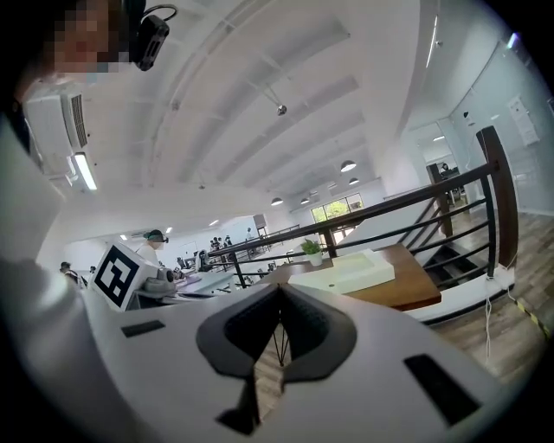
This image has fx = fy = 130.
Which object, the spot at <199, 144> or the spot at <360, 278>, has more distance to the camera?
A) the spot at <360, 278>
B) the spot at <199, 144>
B
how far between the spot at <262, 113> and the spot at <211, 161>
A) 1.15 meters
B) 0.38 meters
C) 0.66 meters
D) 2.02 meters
D
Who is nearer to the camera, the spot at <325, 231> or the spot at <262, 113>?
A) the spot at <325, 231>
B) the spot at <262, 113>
A
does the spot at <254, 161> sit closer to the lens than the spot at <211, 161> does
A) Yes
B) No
B
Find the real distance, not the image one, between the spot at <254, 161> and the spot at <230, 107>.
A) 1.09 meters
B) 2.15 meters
B
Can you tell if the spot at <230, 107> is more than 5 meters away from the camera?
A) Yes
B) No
B
